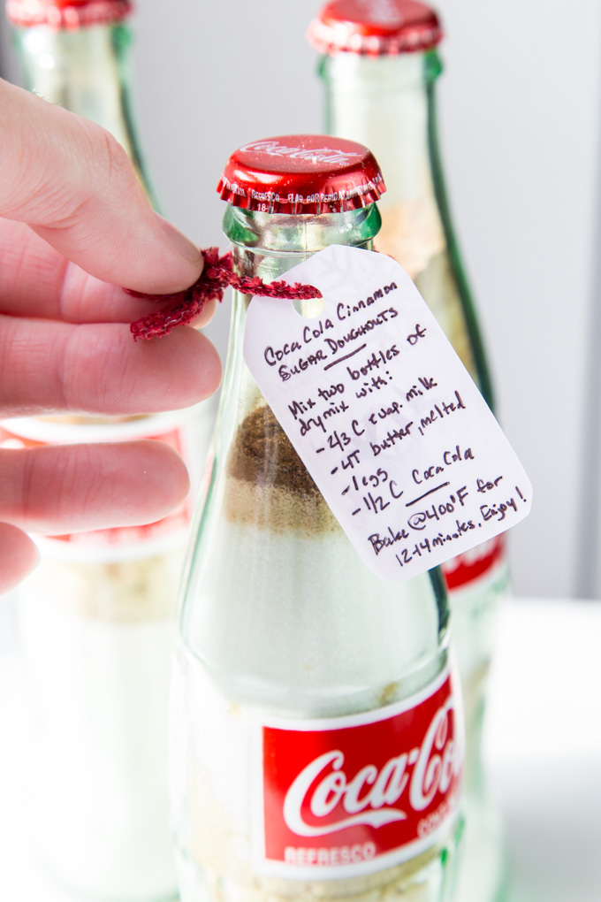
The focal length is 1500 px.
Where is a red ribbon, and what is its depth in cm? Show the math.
Location: (207, 292)
Opposite edges: (132, 323), (312, 285)
Size in pixels = √((312 − 132)² + (323 − 285)²) = 184 px
Physical size ≈ 3.8 cm
Distance from the camera = focal length × physical size / size in pixels = 1500 × 3.8 / 184 = 31.0 cm
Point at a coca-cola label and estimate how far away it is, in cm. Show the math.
Location: (359, 786)
Opposite edges: (254, 846), (461, 729)
Size in pixels = √((461 − 254)² + (846 − 729)²) = 238 px
Physical size ≈ 4.9 cm
Distance from the camera = focal length × physical size / size in pixels = 1500 × 4.9 / 238 = 30.9 cm
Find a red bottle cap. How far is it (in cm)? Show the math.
Location: (302, 176)
Opposite edges: (221, 178), (381, 176)
Size in pixels = √((381 − 221)² + (178 − 176)²) = 160 px
Physical size ≈ 3.1 cm
Distance from the camera = focal length × physical size / size in pixels = 1500 × 3.1 / 160 = 29.1 cm
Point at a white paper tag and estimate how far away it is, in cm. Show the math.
Location: (384, 416)
Opposite edges: (295, 267), (466, 548)
Size in pixels = √((466 − 295)² + (548 − 267)²) = 329 px
Physical size ≈ 6.5 cm
Distance from the camera = focal length × physical size / size in pixels = 1500 × 6.5 / 329 = 29.6 cm
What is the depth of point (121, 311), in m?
0.364
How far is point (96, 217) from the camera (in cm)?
29.7
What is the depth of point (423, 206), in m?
0.394
